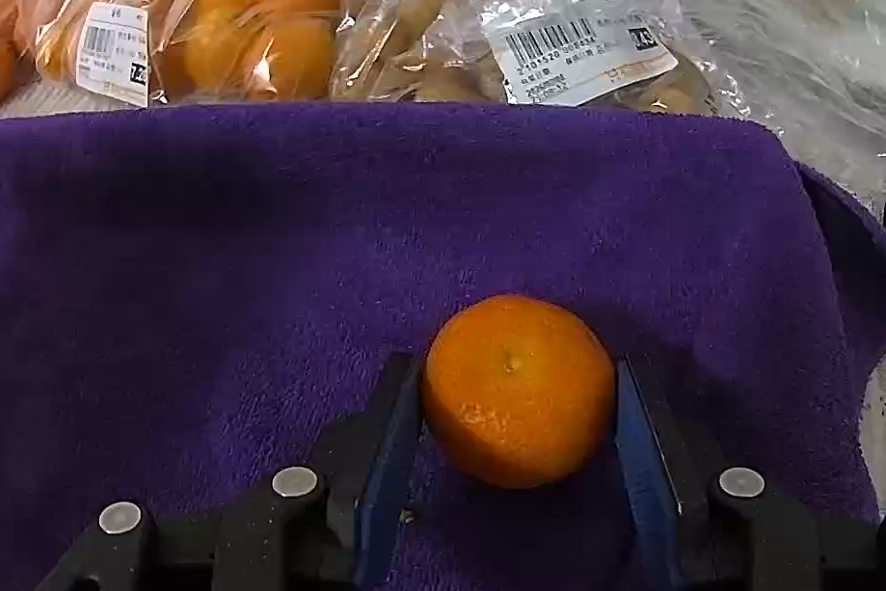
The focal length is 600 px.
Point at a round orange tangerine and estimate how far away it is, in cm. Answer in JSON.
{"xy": [518, 392], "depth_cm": 10.3}
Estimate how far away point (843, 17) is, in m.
0.176
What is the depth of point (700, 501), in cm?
7.2
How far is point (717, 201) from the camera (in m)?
0.132
